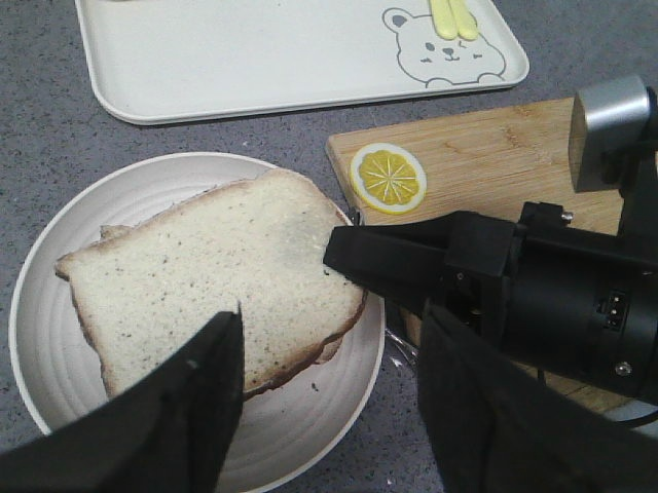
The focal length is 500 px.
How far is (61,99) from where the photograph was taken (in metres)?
0.347

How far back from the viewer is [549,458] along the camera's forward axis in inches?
2.55

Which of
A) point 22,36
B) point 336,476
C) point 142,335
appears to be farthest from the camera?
point 22,36

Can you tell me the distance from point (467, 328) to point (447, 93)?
0.376 m

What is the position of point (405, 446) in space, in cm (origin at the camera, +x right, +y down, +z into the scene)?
(4.4, 12.9, 29.4)

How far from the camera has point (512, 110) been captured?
1.419 ft

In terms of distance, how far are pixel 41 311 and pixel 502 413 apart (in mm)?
263

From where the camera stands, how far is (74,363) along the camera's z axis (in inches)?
10.57

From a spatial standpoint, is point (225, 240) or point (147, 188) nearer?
point (225, 240)

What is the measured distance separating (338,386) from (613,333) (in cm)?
15.6

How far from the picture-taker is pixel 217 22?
0.416 m

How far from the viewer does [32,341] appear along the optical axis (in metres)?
0.257

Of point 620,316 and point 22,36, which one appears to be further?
point 22,36

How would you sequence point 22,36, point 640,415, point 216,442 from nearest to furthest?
1. point 216,442
2. point 640,415
3. point 22,36

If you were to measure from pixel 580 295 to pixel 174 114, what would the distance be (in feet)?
0.902

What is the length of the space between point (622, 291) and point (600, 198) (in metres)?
0.252

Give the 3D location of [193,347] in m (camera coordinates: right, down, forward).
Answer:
(-0.026, 0.024, 0.096)

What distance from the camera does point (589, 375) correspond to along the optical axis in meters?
0.195

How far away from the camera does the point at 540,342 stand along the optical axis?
0.197m

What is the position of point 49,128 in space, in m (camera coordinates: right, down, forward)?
(-0.184, -0.062, 0.334)

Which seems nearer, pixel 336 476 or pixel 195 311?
pixel 195 311

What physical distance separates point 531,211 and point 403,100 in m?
0.227

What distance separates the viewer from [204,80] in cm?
38.3
